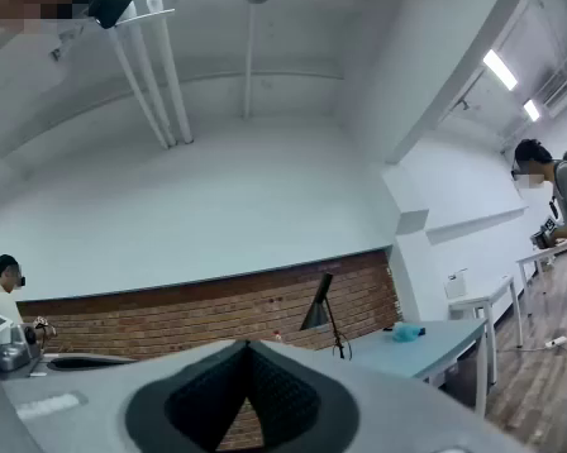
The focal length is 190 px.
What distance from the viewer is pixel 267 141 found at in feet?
5.97

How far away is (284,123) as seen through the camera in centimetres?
198.7

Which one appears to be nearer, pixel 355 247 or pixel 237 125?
pixel 355 247

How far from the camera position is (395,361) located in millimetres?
763

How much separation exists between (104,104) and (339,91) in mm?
2428

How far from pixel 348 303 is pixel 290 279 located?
0.53 metres

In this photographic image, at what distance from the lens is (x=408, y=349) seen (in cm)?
84.8

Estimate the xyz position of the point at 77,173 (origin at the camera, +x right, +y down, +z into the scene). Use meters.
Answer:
(-2.038, -0.623, 1.241)

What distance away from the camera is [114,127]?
1362mm

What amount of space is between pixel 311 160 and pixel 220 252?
121.9 cm

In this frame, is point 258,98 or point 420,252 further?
point 258,98

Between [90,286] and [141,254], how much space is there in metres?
0.51

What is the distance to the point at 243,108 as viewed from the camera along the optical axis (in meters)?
1.84

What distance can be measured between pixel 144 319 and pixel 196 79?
2105 mm

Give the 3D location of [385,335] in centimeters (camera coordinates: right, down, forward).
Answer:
(77.9, 77.0, 122.7)

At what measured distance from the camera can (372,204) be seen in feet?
5.85

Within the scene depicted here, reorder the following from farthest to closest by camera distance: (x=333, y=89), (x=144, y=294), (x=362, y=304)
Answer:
(x=333, y=89)
(x=362, y=304)
(x=144, y=294)

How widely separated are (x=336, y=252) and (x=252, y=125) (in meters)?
1.49

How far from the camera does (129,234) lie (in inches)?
45.95

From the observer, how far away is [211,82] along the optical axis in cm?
149.0

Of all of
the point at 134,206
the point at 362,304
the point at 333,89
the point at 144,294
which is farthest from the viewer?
the point at 333,89

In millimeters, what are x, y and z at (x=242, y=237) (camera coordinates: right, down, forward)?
(-299, 77, 1368)

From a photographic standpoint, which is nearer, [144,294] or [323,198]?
[144,294]
